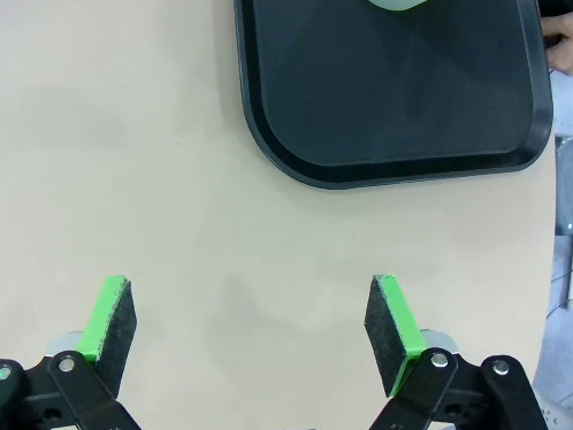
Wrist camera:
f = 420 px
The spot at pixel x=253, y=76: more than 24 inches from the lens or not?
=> No.
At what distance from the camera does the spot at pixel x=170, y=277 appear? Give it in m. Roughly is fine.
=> Around 0.26 meters.
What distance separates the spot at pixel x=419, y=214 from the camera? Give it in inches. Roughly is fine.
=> Around 12 inches.
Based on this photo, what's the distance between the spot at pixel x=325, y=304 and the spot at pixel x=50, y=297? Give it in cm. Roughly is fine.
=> Around 19 centimeters.
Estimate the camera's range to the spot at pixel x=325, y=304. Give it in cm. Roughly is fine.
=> Around 29 centimeters.
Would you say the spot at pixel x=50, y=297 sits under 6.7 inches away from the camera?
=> No.
